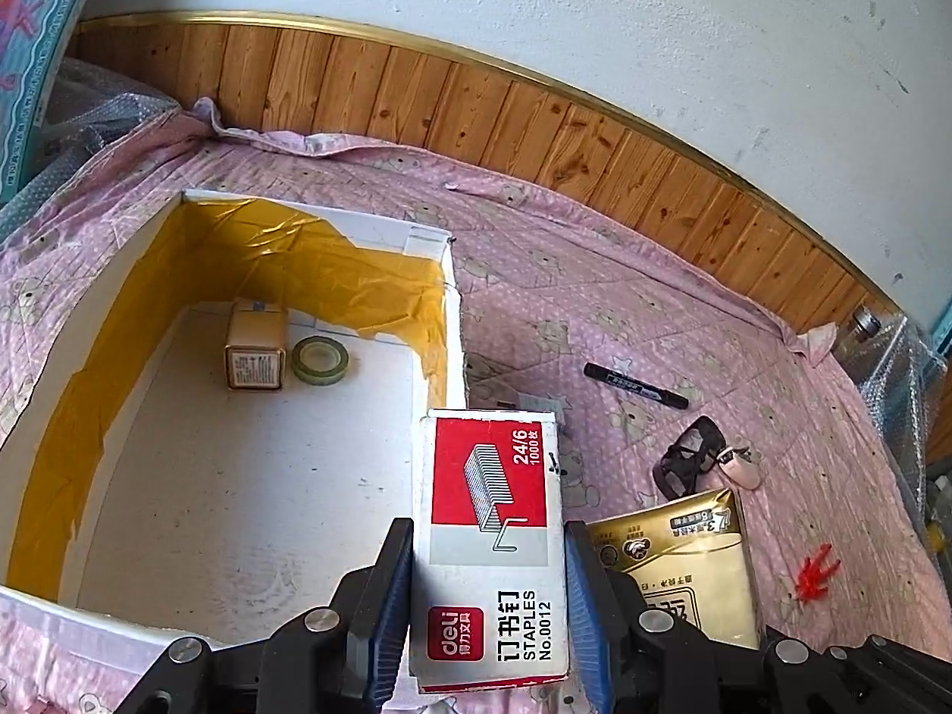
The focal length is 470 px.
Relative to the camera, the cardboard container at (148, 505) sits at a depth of 23.8cm.
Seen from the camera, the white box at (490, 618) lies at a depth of 10.2cm.
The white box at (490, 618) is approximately 3.6cm in width.
